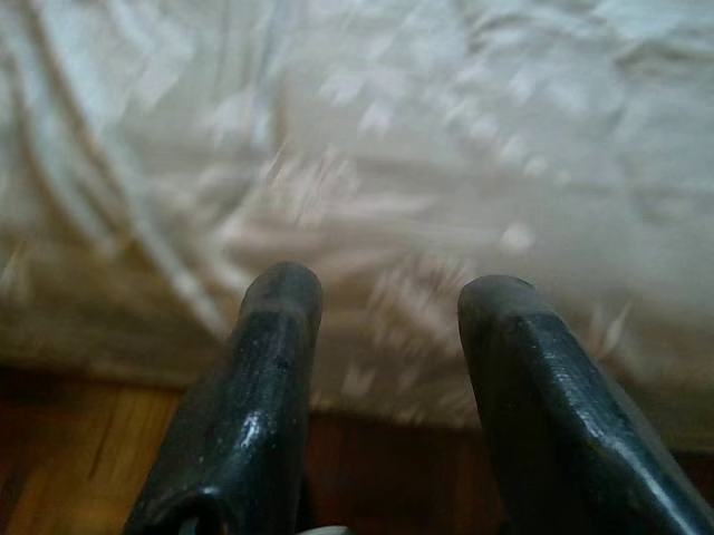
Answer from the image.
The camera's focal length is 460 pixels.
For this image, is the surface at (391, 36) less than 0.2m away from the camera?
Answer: nope
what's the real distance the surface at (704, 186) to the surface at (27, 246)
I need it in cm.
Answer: approx. 49.0cm
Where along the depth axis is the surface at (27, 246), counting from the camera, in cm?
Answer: approx. 28.1cm
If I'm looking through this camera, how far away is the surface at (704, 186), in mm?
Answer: approx. 349mm
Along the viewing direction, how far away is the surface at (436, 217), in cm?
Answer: approx. 30.7cm
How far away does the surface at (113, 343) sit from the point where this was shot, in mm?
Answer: approx. 339mm
